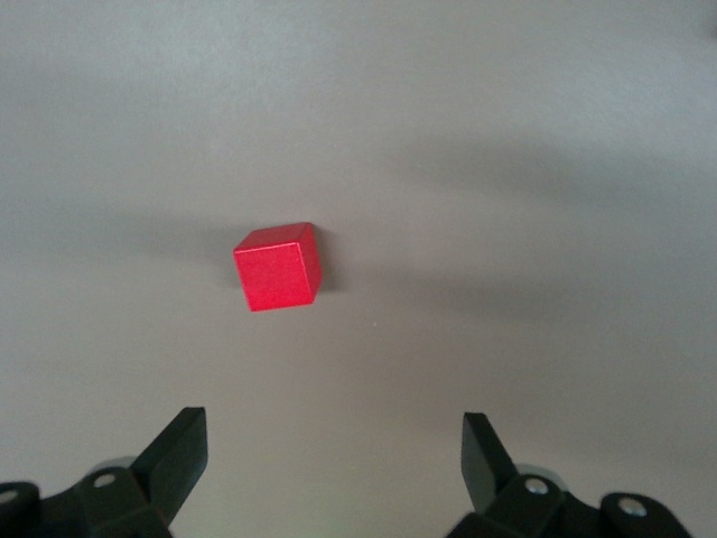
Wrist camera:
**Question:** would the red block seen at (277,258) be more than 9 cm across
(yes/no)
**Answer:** no

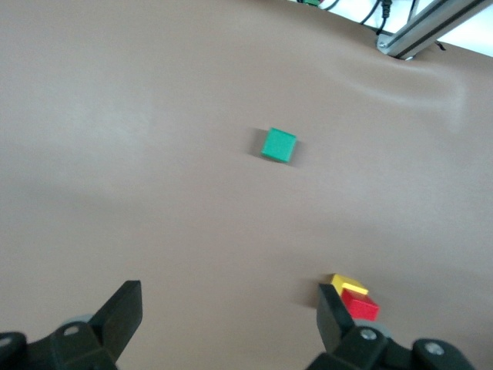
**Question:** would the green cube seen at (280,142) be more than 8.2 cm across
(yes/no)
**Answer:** no

